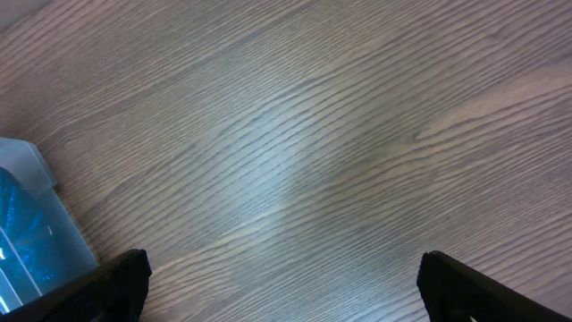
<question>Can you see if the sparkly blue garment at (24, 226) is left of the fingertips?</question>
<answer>Yes.</answer>
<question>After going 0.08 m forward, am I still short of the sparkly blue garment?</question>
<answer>Yes.</answer>
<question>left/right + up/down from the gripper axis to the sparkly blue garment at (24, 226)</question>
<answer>0.287 m left and 0.128 m down.</answer>
